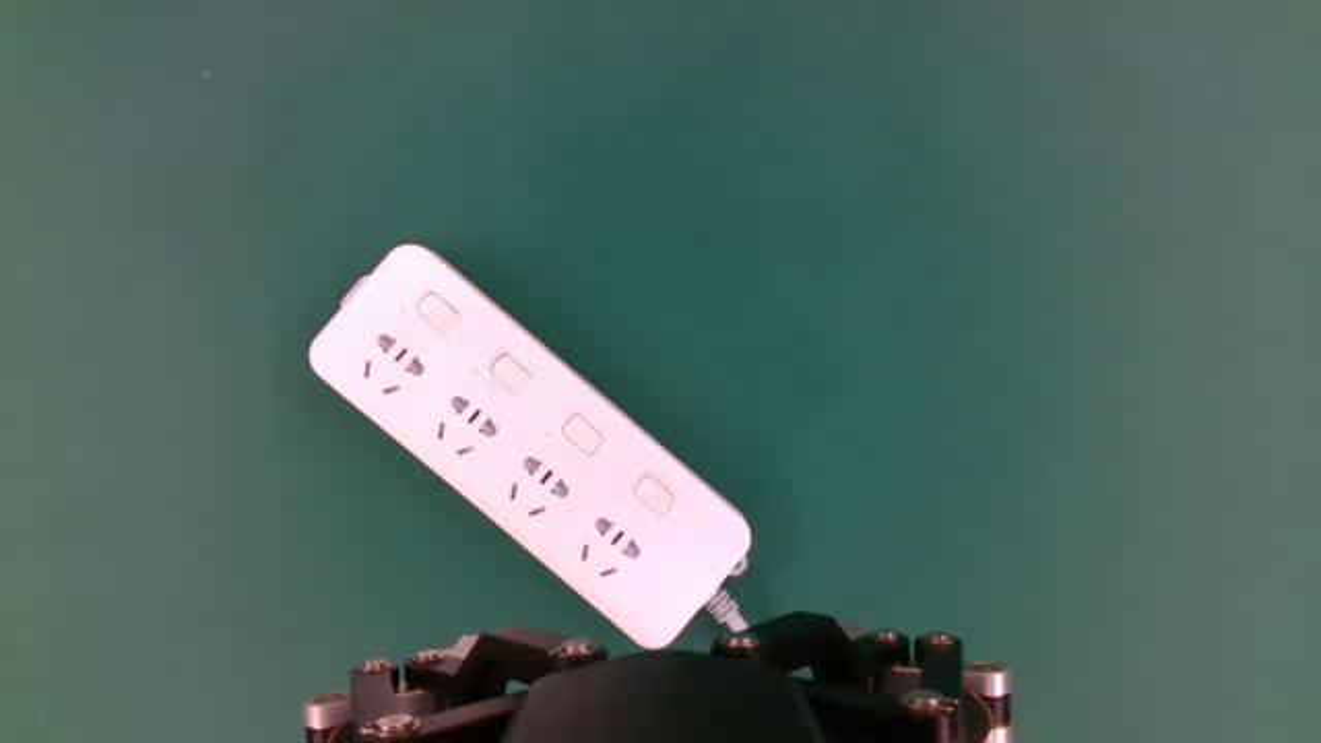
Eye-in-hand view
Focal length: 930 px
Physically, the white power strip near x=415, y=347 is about 0.211 metres in length.
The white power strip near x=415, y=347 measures 0.073 metres across.
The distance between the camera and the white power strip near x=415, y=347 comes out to 0.420 metres.
